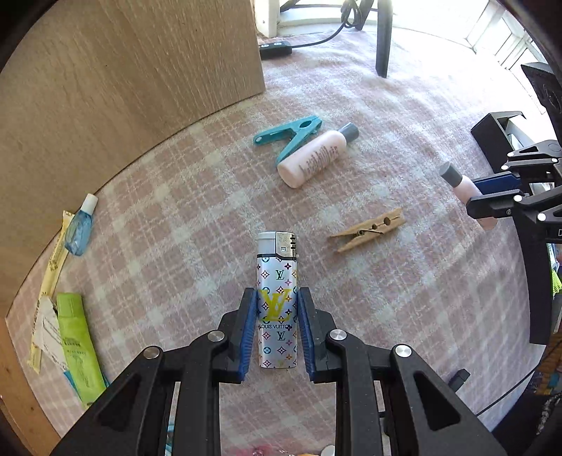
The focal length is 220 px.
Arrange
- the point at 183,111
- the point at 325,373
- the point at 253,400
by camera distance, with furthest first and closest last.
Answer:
the point at 183,111, the point at 253,400, the point at 325,373

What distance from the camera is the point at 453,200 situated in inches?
4.88

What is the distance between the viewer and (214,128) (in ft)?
0.429

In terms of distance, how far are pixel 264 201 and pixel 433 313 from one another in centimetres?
13.1

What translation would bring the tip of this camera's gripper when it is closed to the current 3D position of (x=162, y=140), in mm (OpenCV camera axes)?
(-87, -108, 5)

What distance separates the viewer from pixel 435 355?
0.103 meters

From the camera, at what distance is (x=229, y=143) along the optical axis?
0.421 ft

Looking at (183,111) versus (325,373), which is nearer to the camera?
(325,373)

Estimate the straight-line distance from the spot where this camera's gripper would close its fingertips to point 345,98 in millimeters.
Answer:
152

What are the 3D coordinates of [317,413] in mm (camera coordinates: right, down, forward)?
(24, 107, 97)

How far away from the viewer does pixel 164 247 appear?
0.115 m

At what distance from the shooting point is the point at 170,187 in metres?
0.121

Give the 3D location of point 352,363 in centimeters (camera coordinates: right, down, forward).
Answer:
(2.6, 4.4, 6.2)

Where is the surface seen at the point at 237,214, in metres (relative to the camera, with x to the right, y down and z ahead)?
(-0.023, -0.012, 0.119)

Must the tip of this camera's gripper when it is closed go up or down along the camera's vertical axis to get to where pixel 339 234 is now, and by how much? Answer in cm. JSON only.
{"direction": "up", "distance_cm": 3.6}

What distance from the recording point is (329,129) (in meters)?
0.131

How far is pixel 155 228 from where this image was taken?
116mm

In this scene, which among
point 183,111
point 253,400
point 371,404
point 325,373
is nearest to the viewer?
point 371,404

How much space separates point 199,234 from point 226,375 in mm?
77

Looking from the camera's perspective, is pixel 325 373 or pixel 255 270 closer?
pixel 325 373

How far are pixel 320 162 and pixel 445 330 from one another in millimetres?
144

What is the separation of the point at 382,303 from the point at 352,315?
0.066 ft

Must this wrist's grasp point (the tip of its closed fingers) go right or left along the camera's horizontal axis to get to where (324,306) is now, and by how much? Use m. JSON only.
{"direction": "right", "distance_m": 0.025}

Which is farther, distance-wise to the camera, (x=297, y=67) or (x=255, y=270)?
(x=297, y=67)

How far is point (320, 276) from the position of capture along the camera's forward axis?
11.3 cm

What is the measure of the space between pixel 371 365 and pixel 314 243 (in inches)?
2.72

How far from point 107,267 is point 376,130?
211 millimetres
